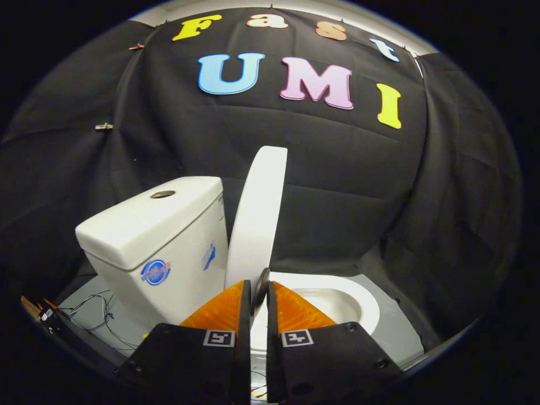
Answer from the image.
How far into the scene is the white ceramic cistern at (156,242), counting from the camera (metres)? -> 0.189 metres.
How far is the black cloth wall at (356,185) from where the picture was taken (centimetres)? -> 80.4 centimetres.
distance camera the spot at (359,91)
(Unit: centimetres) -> 66.6 centimetres.
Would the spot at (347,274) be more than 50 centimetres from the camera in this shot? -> Yes.
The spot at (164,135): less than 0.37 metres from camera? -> No.
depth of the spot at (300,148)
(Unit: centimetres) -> 75.2 centimetres.
